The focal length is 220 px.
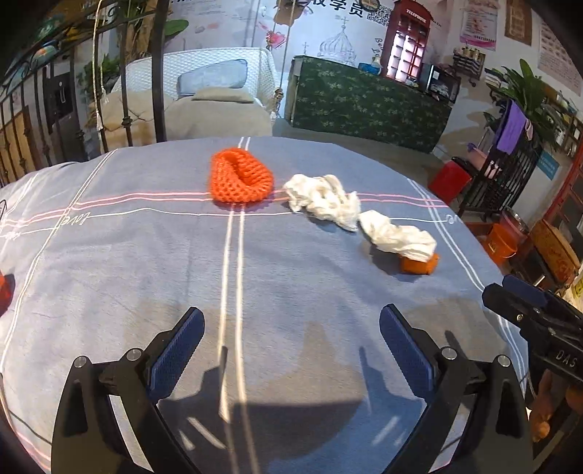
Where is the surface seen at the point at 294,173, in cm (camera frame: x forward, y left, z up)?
(33.1, -0.2, 11.0)

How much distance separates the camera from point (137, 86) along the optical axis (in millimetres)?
1006

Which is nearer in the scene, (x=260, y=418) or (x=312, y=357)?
(x=260, y=418)

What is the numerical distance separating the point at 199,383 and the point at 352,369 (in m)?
0.114

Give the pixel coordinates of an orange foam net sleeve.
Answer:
(241, 175)

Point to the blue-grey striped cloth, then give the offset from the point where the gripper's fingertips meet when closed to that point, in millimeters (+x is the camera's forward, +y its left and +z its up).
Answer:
(146, 263), offset (58, 145, 18)

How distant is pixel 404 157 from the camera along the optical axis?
6.288ft

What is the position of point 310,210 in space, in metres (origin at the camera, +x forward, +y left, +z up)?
(0.254, -0.020, 0.040)

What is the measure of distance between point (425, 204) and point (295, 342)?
31.3 cm

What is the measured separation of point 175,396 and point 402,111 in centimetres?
262.3

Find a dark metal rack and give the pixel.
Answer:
[510, 171]

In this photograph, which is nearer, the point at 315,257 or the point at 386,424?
the point at 386,424

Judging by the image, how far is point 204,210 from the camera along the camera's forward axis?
253 mm

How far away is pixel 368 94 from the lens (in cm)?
170.7

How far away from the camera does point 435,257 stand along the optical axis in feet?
0.774

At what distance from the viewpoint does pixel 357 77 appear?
157.6 centimetres

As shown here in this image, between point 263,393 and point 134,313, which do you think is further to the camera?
point 134,313

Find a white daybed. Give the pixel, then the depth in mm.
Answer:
(262, 68), 1213 mm

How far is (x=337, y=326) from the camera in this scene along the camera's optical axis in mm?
178

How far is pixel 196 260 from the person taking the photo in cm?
20.2

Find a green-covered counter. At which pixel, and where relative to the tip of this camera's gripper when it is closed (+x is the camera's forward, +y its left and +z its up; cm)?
[364, 102], offset (163.8, -69.2, 141.9)

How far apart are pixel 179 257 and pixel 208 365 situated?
0.110m
